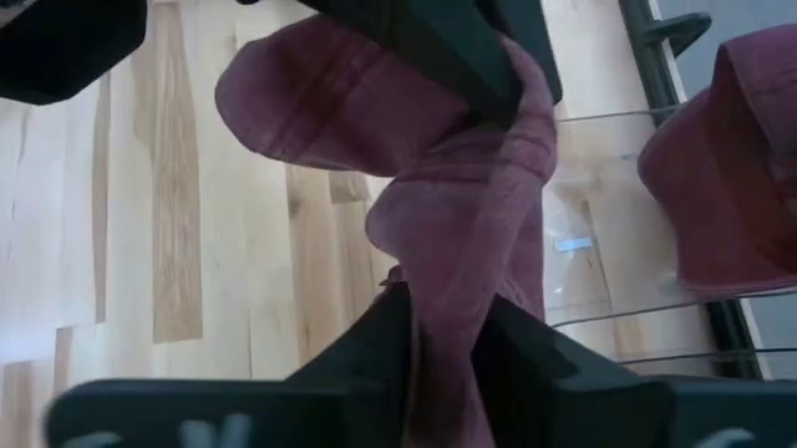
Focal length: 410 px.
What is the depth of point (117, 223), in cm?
39.1
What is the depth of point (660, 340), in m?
0.39
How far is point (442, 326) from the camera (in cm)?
8.4
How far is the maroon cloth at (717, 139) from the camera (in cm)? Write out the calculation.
Physical size ≈ 18.3 cm
Opposite edges: (717, 55), (717, 295)
Size in the image = 295 − 55 = 240 px
Depth = focal length × physical size / size in the image = 410 × 18.3 / 240 = 31.3 cm
